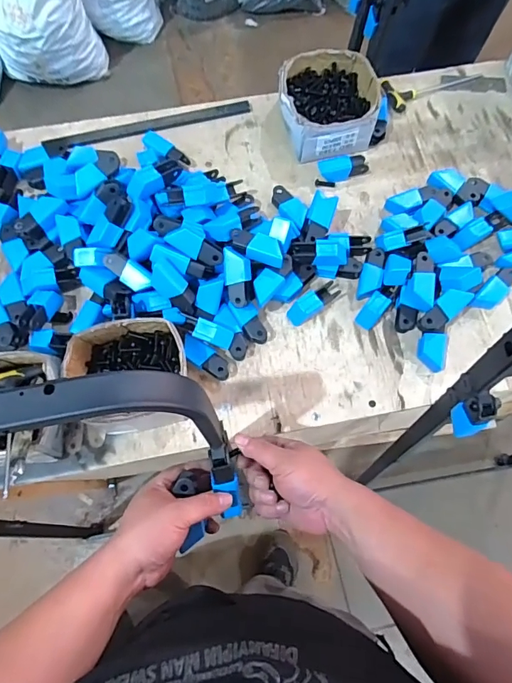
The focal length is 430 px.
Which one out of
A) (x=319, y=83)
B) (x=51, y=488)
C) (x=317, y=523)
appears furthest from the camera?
(x=51, y=488)

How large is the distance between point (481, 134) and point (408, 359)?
48.7 centimetres

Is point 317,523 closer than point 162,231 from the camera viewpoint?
Yes

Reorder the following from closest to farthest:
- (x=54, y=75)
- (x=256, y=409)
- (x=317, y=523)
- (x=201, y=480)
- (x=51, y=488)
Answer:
(x=317, y=523) < (x=201, y=480) < (x=256, y=409) < (x=51, y=488) < (x=54, y=75)

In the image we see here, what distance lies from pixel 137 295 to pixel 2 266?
0.261 meters

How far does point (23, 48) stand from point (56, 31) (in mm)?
141

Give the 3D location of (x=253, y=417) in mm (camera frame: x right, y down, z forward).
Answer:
(-4, 111, 629)

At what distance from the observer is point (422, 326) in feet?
2.086

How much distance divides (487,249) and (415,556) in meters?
0.553

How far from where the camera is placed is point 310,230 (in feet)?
2.238

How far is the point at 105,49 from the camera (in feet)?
6.377

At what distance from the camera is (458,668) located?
12.60 inches

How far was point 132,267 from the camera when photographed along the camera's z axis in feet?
2.060

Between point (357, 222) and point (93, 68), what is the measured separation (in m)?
1.742

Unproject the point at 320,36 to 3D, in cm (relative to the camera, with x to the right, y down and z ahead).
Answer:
(31.3, -146.9, 209.3)

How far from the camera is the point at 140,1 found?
1.918 meters

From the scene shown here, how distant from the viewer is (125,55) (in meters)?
2.005

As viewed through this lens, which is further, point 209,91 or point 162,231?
point 209,91

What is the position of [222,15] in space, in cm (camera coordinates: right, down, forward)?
(-16.2, -157.7, 209.9)

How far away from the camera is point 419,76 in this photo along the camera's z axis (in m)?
0.896

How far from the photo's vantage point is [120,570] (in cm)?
40.0

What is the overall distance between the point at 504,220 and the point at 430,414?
1.182 ft

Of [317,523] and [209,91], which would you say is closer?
[317,523]
